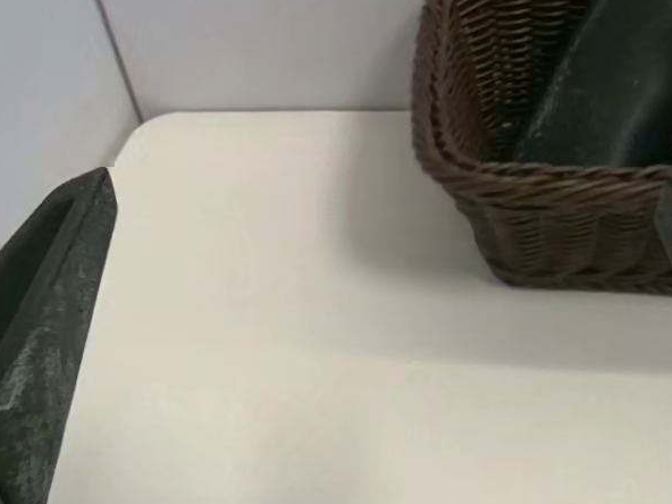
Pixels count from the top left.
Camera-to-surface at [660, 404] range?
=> Maybe 12.7 in.
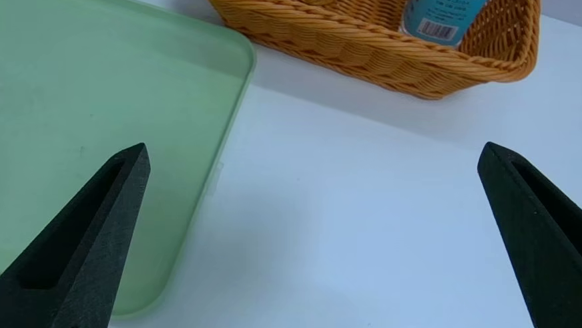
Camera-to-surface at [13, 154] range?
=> Maybe 12.9 in.
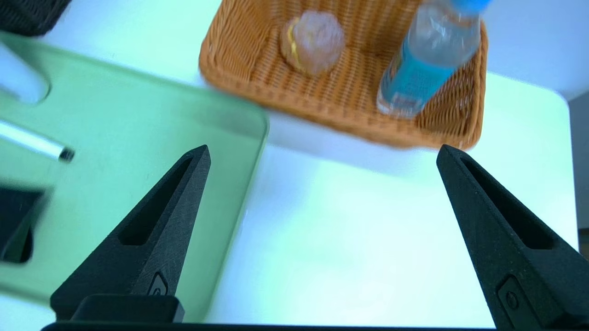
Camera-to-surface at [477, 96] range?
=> Maybe 12.1 in.
